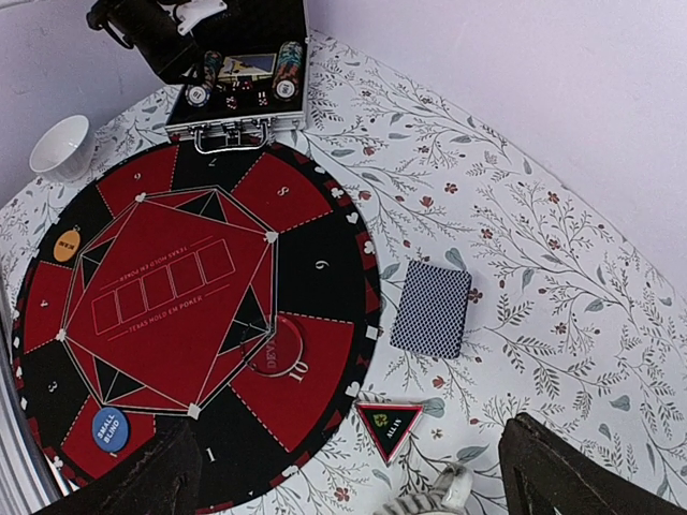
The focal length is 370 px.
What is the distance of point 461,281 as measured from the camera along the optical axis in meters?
0.34

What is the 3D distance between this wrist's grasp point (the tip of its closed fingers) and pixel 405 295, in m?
0.25

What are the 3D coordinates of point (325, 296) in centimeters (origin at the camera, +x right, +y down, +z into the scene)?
(-1.9, 4.2, 36.6)

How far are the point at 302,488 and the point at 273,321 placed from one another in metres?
0.16

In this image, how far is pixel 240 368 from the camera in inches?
13.01

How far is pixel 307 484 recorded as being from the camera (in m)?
0.28

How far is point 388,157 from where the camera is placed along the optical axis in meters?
0.46

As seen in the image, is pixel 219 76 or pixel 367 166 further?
pixel 219 76

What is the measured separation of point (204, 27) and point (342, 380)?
59.3 cm

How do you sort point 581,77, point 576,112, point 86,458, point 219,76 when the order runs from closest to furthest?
point 86,458 → point 581,77 → point 576,112 → point 219,76

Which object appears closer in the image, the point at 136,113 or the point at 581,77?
the point at 581,77

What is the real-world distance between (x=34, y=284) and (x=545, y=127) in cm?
71.7

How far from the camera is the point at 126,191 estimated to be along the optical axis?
0.44 meters

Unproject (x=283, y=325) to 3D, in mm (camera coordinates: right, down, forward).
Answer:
(-59, 69, 350)

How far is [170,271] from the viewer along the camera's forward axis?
381 mm

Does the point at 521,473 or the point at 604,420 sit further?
the point at 604,420

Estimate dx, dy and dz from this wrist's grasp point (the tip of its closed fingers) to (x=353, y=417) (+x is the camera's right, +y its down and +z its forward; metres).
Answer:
(0.007, 0.096, 0.217)

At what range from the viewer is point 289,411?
0.31 m

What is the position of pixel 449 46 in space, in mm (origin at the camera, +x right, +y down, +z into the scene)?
(148, -295, 446)

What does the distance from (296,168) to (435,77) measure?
266 millimetres

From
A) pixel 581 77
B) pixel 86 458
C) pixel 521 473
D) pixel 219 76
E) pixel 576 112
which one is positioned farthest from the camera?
pixel 219 76

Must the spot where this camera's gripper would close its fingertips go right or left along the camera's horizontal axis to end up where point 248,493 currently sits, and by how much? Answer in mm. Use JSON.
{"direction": "left", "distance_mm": 88}

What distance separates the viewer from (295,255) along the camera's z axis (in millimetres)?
389

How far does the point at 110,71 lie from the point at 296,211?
1.577ft

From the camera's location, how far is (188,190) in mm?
436

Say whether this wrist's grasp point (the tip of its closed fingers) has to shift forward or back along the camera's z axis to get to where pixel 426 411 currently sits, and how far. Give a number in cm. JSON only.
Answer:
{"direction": "forward", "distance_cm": 21.8}

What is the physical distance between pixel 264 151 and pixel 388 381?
32.5cm
